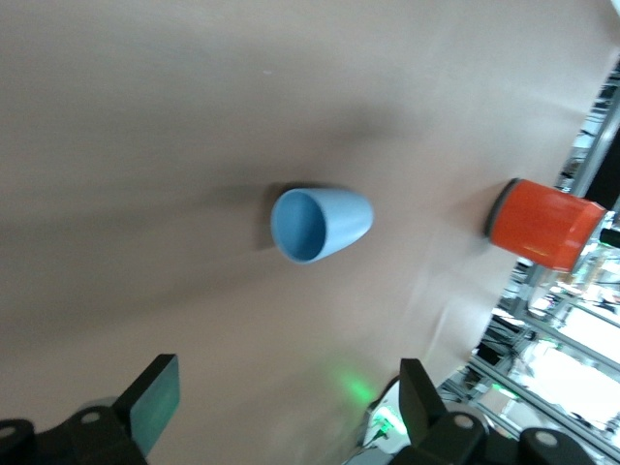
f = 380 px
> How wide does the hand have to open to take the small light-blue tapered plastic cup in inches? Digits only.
2.8
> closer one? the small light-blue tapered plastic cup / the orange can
small light-blue tapered plastic cup
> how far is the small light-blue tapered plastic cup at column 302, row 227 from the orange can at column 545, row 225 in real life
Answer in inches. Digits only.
26.3
